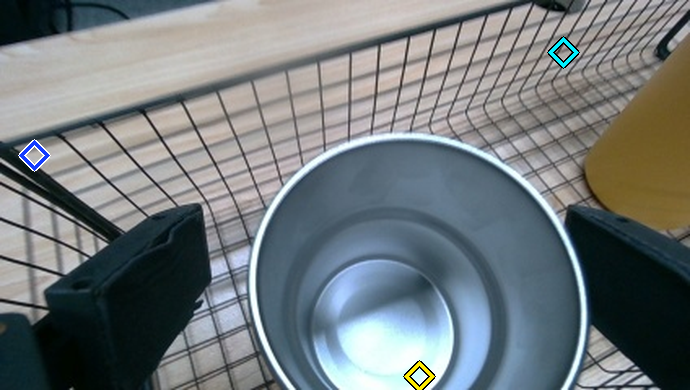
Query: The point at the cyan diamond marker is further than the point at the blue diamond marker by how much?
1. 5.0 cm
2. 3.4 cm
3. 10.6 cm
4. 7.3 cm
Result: 1
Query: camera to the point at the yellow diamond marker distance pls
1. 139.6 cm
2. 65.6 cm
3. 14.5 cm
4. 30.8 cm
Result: 3
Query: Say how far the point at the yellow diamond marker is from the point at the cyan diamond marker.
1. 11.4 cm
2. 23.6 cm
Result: 2
